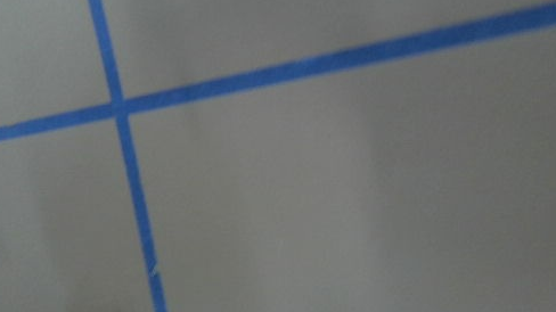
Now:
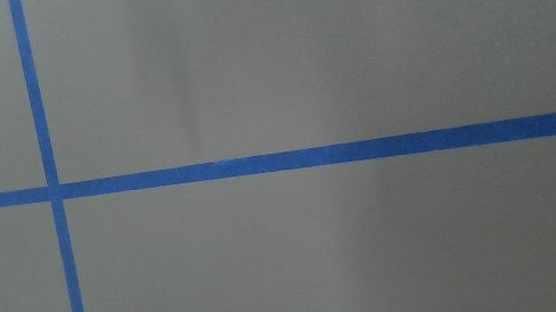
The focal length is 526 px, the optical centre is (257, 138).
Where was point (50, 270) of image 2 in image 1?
[116, 191]
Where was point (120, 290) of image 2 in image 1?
[190, 210]
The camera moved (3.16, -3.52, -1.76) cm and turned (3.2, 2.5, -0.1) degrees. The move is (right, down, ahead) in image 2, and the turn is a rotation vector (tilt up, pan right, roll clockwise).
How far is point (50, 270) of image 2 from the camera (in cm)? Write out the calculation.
Same point in image 1: (116, 191)
Lens distortion: small
With the camera's turn undone = (116, 191) rotated by (-3.2, -2.5, 0.1) degrees = (90, 221)
Disparity in y = 221 - 270 = -49 px
Pixels from centre = 221 - 138 = 83 px
Depth = (focal length × move down - pixels from centre × move ahead) / disparity = (526 × (-3.52) - 83 × (-1.76)) / (-49) = (-1851.52 - (-146.08)) / (-49) = -1705.44 / (-49) = 34.8 cm
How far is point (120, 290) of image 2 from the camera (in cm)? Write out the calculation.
Same point in image 1: (190, 210)
Lens distortion: small
With the camera's turn undone = (190, 210) rotated by (-3.2, -2.5, 0.1) degrees = (166, 241)
Disparity in y = 241 - 290 = -49 px
Pixels from centre = 241 - 138 = 103 px
Depth = (focal length × move down - pixels from centre × move ahead) / disparity = (526 × (-3.52) - 103 × (-1.76)) / (-49) = (-1851.52 - (-181.28)) / (-49) = -1670.24 / (-49) = 34.1 cm
